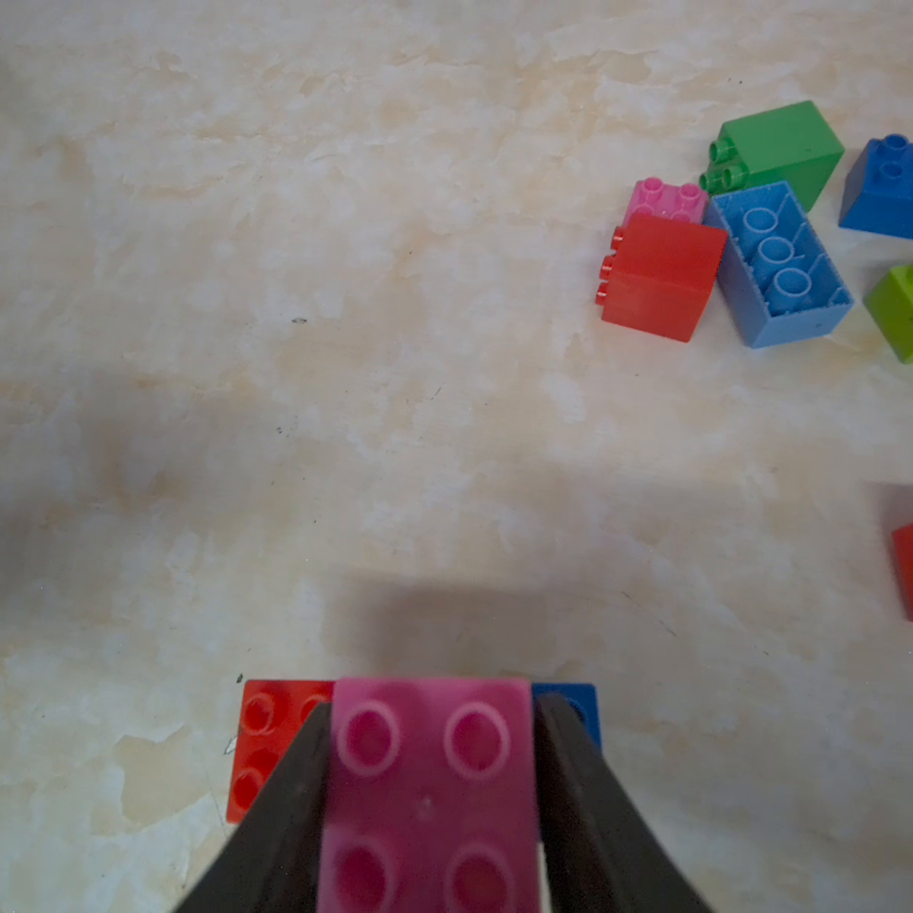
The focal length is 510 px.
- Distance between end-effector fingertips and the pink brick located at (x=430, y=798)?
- It measures 0.013 m.
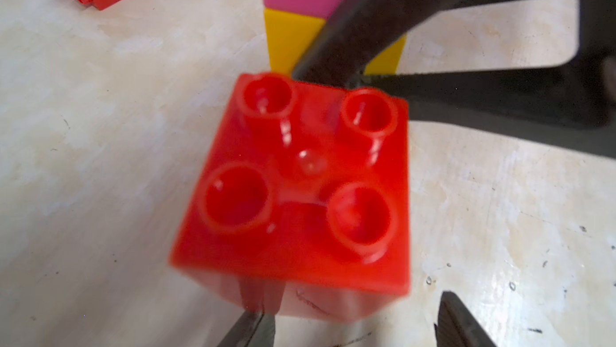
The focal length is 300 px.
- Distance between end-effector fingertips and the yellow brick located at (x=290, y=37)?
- It measures 0.079 m.
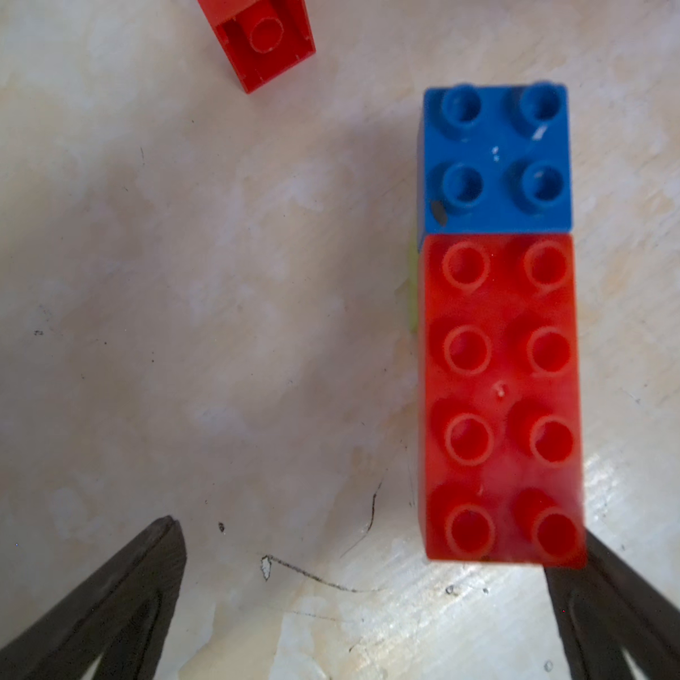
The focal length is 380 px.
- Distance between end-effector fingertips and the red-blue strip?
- It measures 0.057 m.
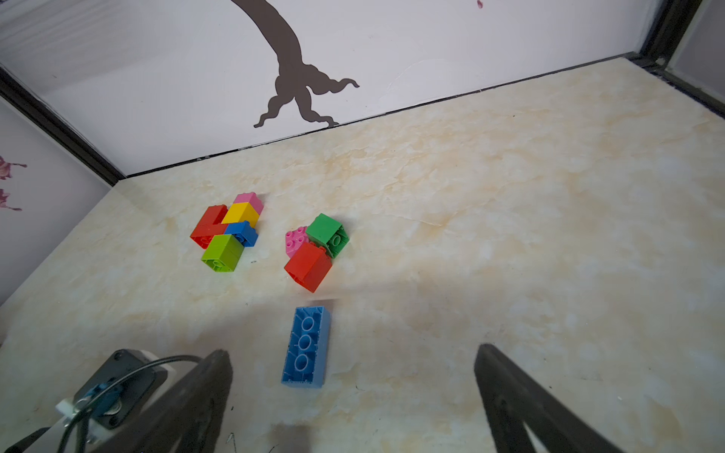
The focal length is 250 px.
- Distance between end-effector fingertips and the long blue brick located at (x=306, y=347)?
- It measures 0.177 m.
